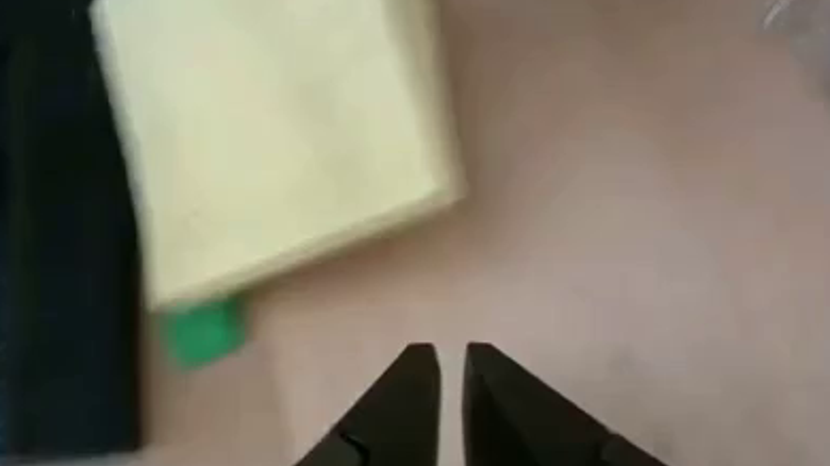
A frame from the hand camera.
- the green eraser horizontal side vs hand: left
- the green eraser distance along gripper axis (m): 0.055
